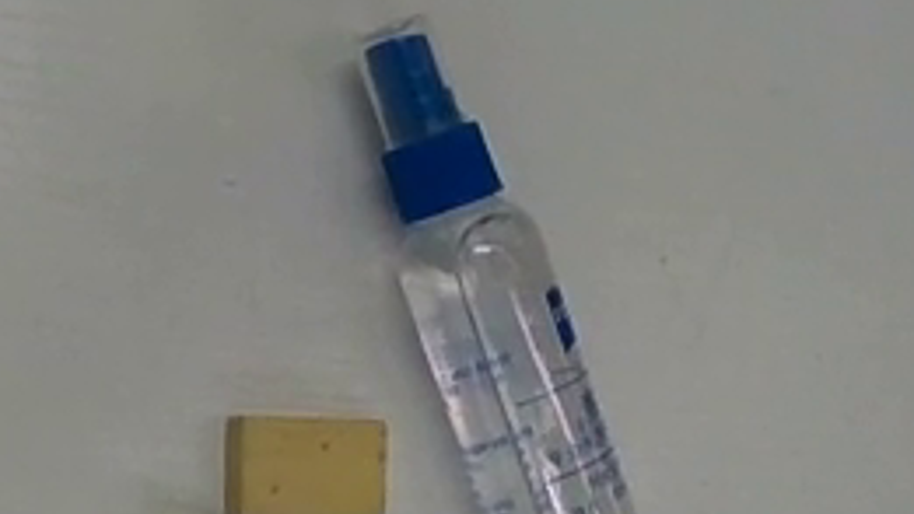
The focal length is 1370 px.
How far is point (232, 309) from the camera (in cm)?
29.1
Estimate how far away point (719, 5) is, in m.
0.333
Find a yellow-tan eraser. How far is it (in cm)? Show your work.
Pixel: (302, 470)
Edges: (225, 473), (383, 473)
Apparent size = 383 - 225 = 158 px
Real size ~ 3.4 cm
Depth = focal length * real size / apparent size = 1370 * 3.4 / 158 = 29.5 cm
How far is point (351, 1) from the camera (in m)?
0.300
